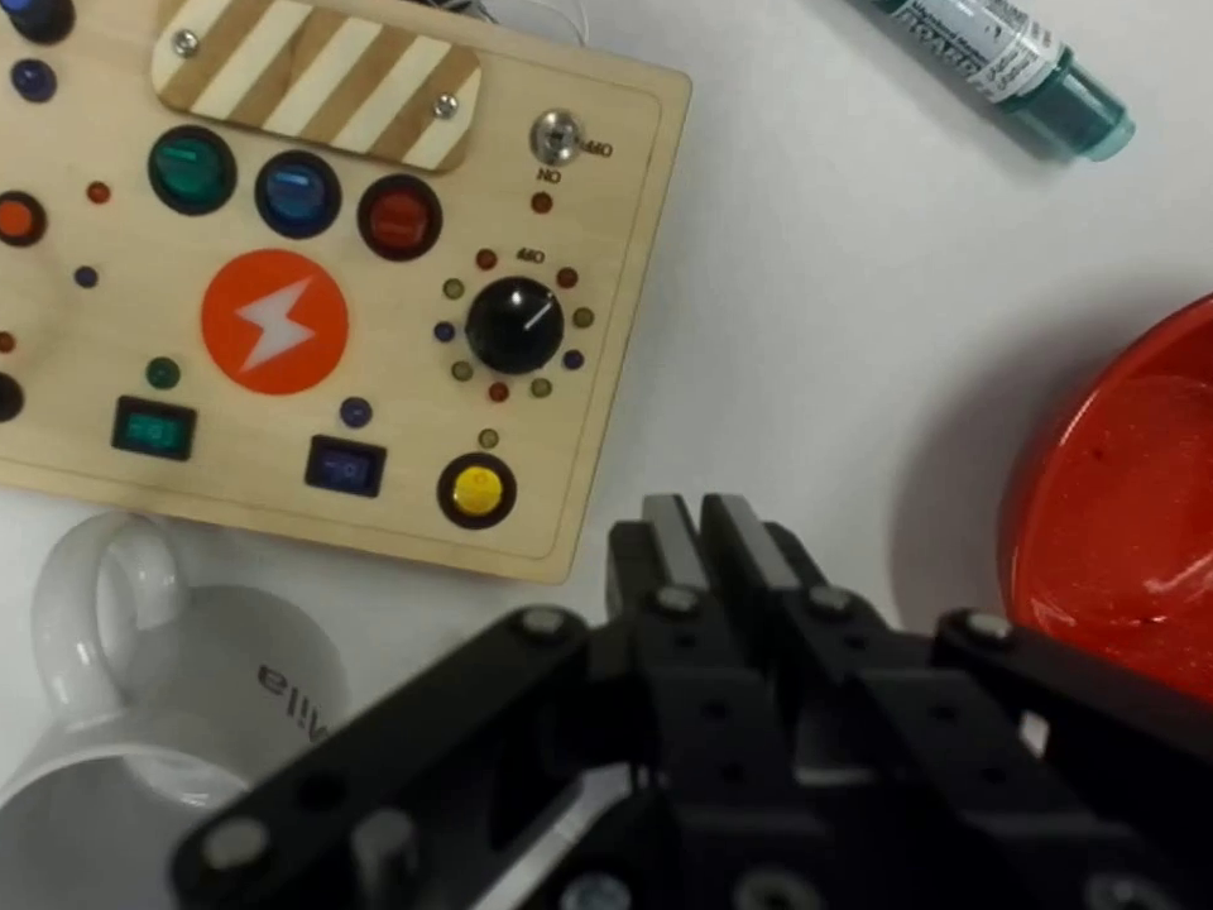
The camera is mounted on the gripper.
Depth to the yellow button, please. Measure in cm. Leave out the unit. 26.5
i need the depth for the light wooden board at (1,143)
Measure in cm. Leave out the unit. 24.0
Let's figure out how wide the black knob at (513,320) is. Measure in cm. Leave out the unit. 2.6
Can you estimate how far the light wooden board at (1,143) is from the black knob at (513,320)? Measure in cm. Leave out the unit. 14.0
